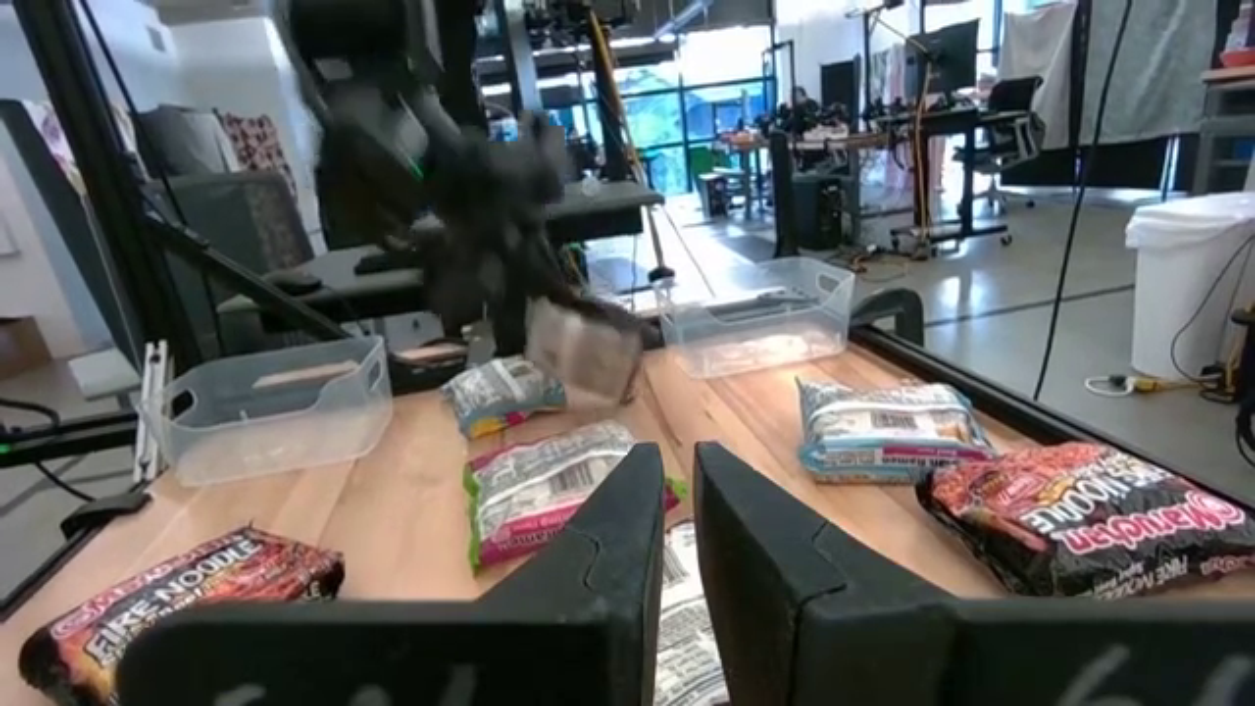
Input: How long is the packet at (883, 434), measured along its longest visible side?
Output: 0.12 metres
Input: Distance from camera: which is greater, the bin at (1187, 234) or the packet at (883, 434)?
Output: the bin
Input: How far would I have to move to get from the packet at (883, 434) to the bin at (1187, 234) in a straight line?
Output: 2.37 metres
